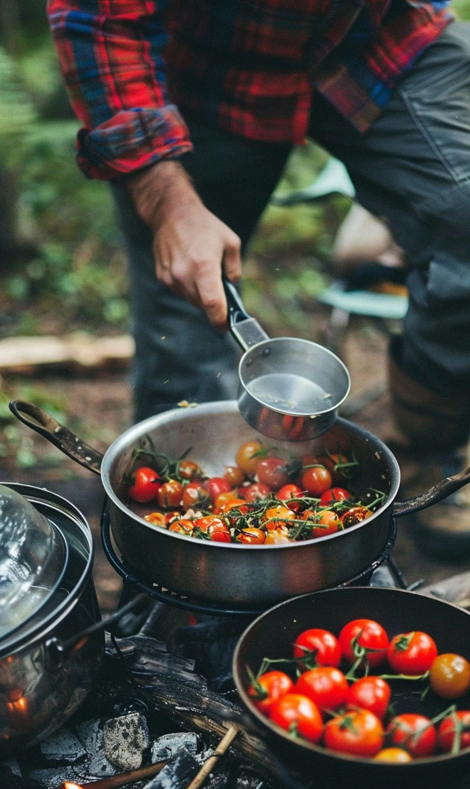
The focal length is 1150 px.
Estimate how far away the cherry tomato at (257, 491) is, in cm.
111.6
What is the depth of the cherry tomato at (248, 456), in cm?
115.9
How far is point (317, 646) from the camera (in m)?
0.940
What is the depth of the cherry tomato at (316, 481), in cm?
109.2
